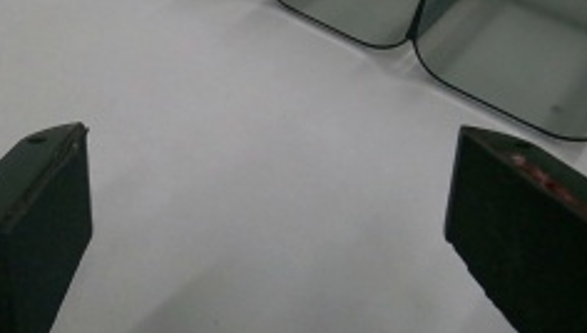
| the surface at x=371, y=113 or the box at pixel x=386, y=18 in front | The surface at x=371, y=113 |
